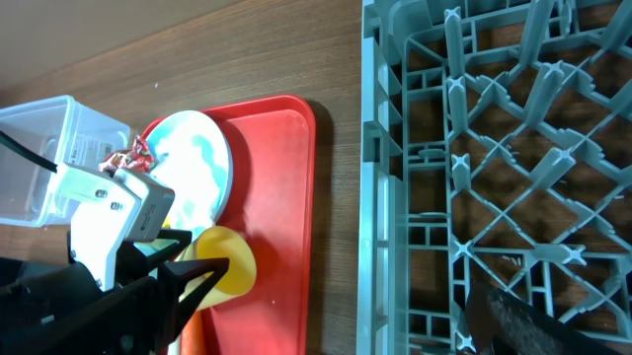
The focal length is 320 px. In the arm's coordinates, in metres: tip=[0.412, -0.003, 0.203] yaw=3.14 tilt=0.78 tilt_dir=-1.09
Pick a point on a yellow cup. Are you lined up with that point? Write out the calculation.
Yellow cup: pixel (220, 243)
Where the gripper would land, going straight down: (412, 268)
Gap right in the picture ≈ -0.180 m
Gap up in the picture ≈ 0.023 m
Picture right, in the arm's axes = (cos(yaw), sin(yaw)) = (cos(3.14), sin(3.14)) = (-1.000, 0.002)
Picture up, in the arm's axes = (-sin(yaw), cos(yaw)) = (-0.002, -1.000)
Move = gap right × picture right + gap up × picture up = -0.180 × (-1.000, 0.002) + 0.023 × (-0.002, -1.000) = (0.180, -0.023) m
Target = tip + move = (0.412, -0.003) + (0.180, -0.023) = (0.592, -0.026) m
Length of the move = √(0.180² + (-0.023)²) = 0.181 m
Lined up (within 0.02 m)? 0.181 ≥ 0.02, so no
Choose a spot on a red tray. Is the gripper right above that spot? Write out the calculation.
Red tray: pixel (255, 324)
Where the gripper would land, going straight down: (412, 268)
Gap right in the picture ≈ -0.169 m
Gap up in the picture ≈ -0.062 m
Picture right, in the arm's axes = (cos(yaw), sin(yaw)) = (cos(3.14), sin(3.14)) = (-1.000, 0.002)
Picture up, in the arm's axes = (-sin(yaw), cos(yaw)) = (-0.002, -1.000)
Move = gap right × picture right + gap up × picture up = -0.169 × (-1.000, 0.002) + (-0.062) × (-0.002, -1.000) = (0.169, 0.062) m
Target = tip + move = (0.412, -0.003) + (0.169, 0.062) = (0.581, 0.059) m
Length of the move = √(0.169² + 0.062²) = 0.180 m
Lined up (within 0.02 m)? 0.180 ≥ 0.02, so no
